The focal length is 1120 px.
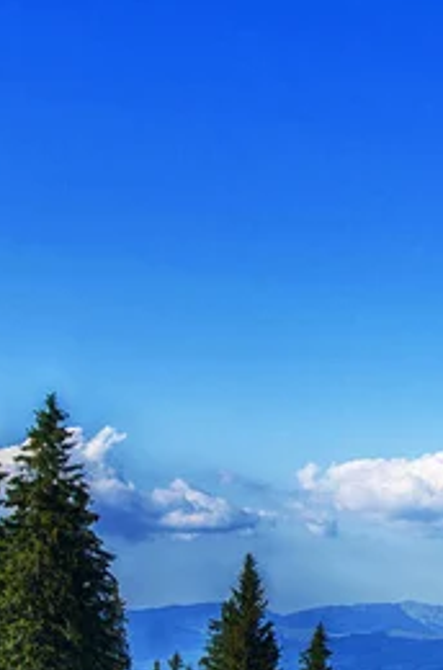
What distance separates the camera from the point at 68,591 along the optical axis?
4564 centimetres

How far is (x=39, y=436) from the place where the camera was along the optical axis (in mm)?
48352

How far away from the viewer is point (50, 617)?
148 feet

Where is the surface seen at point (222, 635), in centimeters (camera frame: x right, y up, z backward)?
(2, -1878, -6863)

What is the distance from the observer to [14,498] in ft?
161

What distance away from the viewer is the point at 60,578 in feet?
150

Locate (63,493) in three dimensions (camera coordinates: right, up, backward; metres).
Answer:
(-6.71, -6.78, -47.68)

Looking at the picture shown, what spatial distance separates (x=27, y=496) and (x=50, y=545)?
3.05 metres

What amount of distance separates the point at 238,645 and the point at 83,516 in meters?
22.9

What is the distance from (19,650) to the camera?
1745 inches

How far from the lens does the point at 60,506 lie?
47.4 metres

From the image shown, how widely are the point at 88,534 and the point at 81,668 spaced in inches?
220

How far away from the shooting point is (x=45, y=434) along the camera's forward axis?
159 ft

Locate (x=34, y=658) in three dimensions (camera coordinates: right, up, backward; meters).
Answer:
(-7.45, -12.85, -43.85)

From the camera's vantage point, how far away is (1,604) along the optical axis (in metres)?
45.2
